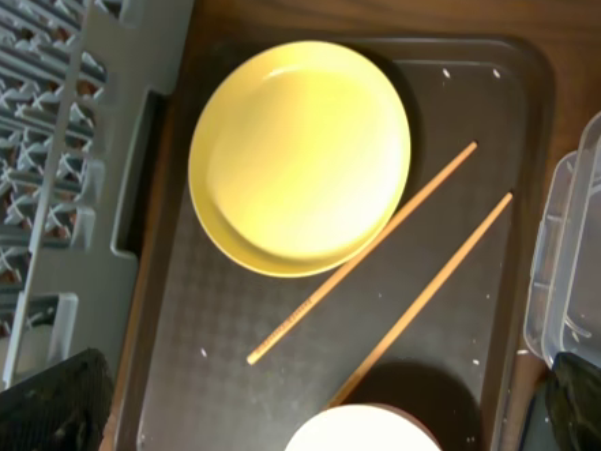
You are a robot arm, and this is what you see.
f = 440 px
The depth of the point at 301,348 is 34.4 centimeters.
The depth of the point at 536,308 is 28.1 centimeters.
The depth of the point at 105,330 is 39.2 centimeters.
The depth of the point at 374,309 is 32.6 centimeters.
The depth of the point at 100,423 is 9.5 centimeters.
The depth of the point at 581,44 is 29.2 centimeters.
